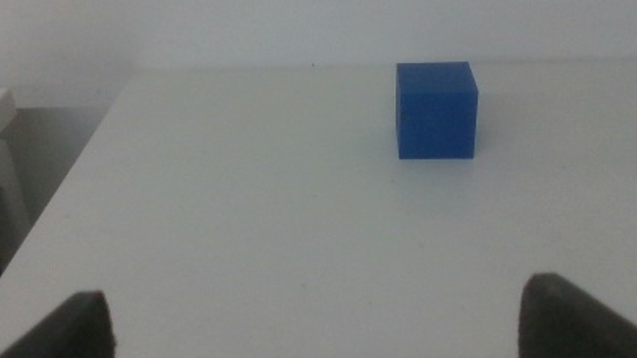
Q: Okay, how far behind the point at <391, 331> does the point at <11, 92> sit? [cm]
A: by 30.9 centimetres
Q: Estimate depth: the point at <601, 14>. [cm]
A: About 59.0 centimetres.
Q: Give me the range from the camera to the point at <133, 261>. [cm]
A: Roughly 40.3 centimetres.
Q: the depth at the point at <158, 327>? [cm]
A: Approximately 35.7 centimetres.
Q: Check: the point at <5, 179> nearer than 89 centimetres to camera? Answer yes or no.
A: yes
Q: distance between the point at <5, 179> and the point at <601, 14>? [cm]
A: Around 52.7 centimetres.
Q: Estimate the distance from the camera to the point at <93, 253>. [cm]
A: Somewhere near 41.1 centimetres.
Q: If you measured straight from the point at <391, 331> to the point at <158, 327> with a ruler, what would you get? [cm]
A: Close to 11.6 centimetres.
